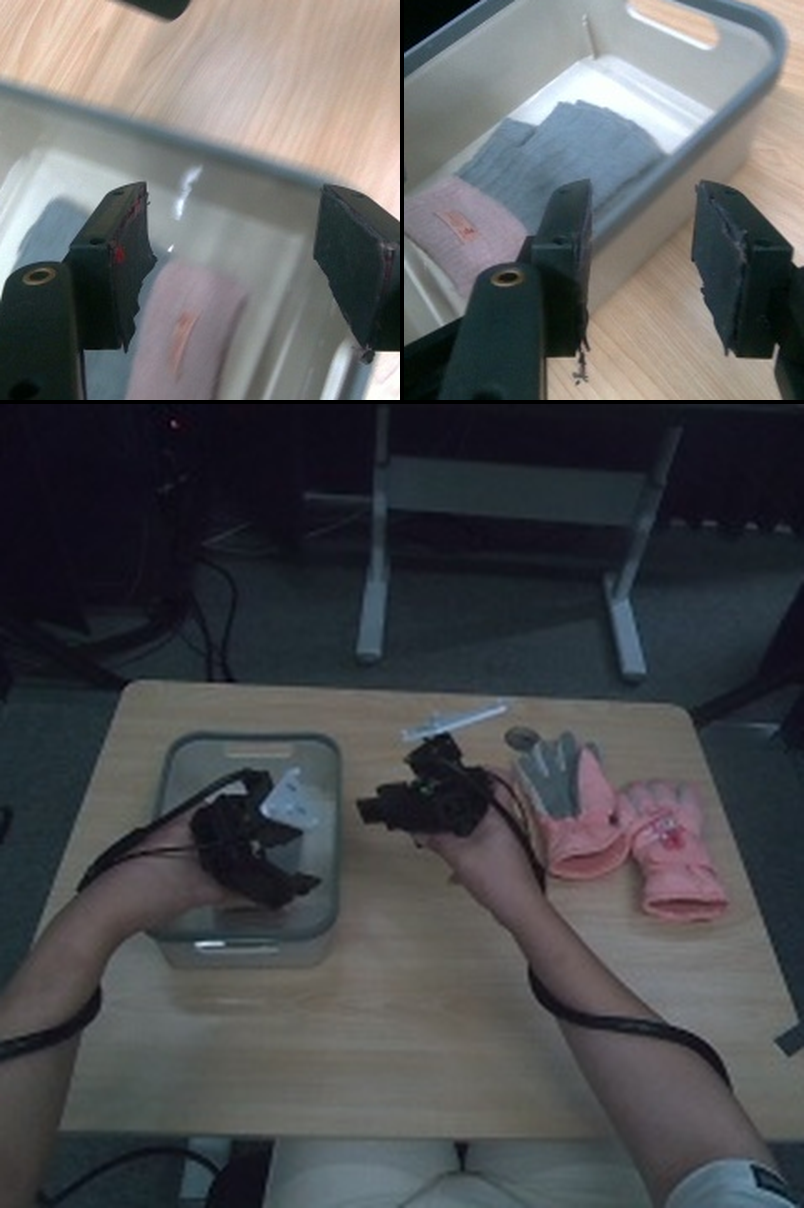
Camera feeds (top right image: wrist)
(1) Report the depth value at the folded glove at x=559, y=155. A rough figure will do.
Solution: 27 centimetres
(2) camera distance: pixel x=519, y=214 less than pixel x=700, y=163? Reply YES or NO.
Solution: NO
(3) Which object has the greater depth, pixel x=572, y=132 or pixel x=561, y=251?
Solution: pixel x=572, y=132
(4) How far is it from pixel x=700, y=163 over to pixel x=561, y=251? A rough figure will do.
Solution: 15 centimetres
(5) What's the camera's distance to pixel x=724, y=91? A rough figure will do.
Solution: 27 centimetres
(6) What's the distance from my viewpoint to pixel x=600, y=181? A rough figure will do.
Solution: 25 centimetres
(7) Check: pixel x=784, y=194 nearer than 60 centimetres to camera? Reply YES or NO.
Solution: YES
